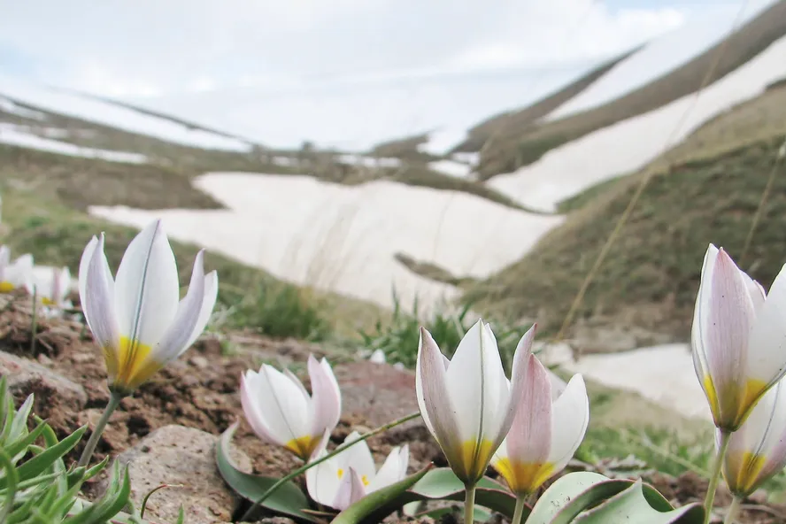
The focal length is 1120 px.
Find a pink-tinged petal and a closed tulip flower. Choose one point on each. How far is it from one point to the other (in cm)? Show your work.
Pink-tinged petal: at (726, 337), depth ≈ 29.1 cm
Closed tulip flower: at (542, 433), depth ≈ 30.7 cm
Gap in the image plane ≈ 5.3 cm
Depth gap = 30.7 − 29.1 = 1.6 cm
Distance = √(gap in the image plane² + depth gap²) = √(5.3² + 1.6²) = 5.5 cm
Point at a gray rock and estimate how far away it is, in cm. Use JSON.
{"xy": [182, 471], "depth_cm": 39.6}
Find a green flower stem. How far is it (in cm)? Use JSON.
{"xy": [325, 458], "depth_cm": 34.5}
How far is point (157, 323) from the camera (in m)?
0.33
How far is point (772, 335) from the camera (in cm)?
28.9
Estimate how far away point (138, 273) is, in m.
0.33
